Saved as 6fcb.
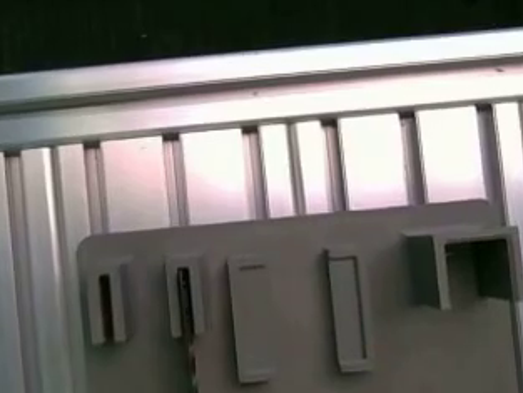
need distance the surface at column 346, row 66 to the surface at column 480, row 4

96.7 centimeters

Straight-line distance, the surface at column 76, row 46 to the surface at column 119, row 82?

Looks like 86.5 centimeters.

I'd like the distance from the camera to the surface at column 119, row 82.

It's roughly 32.8 centimeters from the lens.

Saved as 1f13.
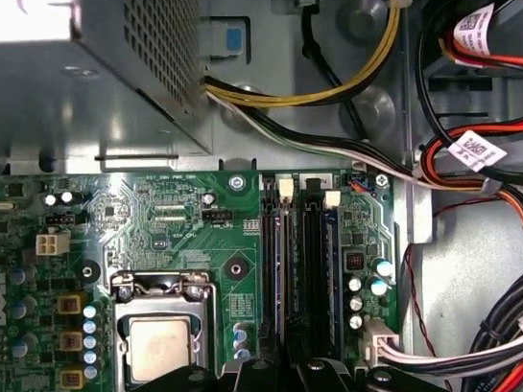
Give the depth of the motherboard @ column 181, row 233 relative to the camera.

That's 19.1 centimeters.

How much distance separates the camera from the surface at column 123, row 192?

I'd estimate 19.1 centimeters.

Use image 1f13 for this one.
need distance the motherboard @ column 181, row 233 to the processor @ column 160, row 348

Straight line: 5.7 centimeters.

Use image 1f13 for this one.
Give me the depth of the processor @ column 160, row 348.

18.5 centimeters from the camera.

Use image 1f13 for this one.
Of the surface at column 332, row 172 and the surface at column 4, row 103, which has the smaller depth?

the surface at column 4, row 103

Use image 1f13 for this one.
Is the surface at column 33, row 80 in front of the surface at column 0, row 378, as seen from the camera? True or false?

true

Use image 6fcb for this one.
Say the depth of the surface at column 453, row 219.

I'd say 33.1 centimeters.

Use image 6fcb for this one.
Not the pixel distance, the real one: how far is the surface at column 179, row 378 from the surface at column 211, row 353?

Just about 1.9 centimeters.

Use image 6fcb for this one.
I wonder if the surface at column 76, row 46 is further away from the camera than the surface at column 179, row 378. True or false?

true

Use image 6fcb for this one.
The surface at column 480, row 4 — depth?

Its depth is about 120.0 centimeters.

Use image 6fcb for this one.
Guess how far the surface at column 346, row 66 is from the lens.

I'd estimate 33.8 centimeters.

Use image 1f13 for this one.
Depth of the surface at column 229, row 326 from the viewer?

Approximately 19.0 centimeters.

